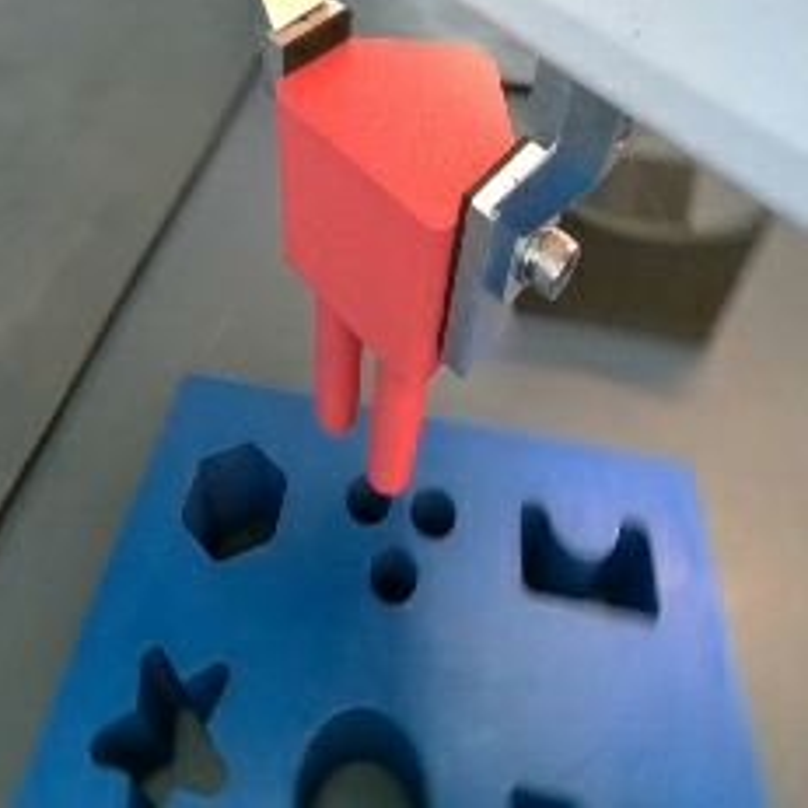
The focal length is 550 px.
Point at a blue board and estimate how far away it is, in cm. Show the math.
Pixel: (536, 624)
Endpoints: (99, 592), (715, 592)
Size in the image = 715 - 99 = 616 px
Physical size: about 23.0 cm
Depth = focal length * physical size / size in the image = 550 * 23.0 / 616 = 20.5 cm
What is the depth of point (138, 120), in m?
0.396
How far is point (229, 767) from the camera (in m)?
0.173
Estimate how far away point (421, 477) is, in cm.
23.0
